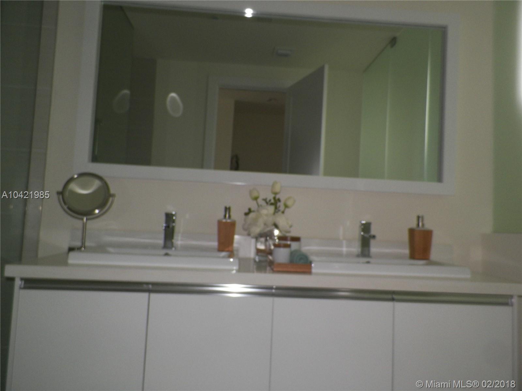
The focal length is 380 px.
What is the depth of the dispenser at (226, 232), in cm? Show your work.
Edge pixels: (226, 206), (226, 252)
Actual span: about 19.9 cm
Span in pixels = 252 - 206 = 46 px
Depth = focal length * actual span / span in pixels = 380 * 19.9 / 46 = 164.4 cm
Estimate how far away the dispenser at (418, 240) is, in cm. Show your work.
Edge pixels: (420, 214), (420, 260)
Actual span: about 20.0 cm
Span in pixels = 260 - 214 = 46 px
Depth = focal length * actual span / span in pixels = 380 * 20.0 / 46 = 165.2 cm
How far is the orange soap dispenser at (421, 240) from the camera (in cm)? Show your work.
Edge pixels: (420, 214), (419, 260)
Actual span: about 20.1 cm
Span in pixels = sqrt((420 - 419)^2 + (260 - 214)^2) = 46 px
Depth = focal length * actual span / span in pixels = 380 * 20.1 / 46 = 166.0 cm
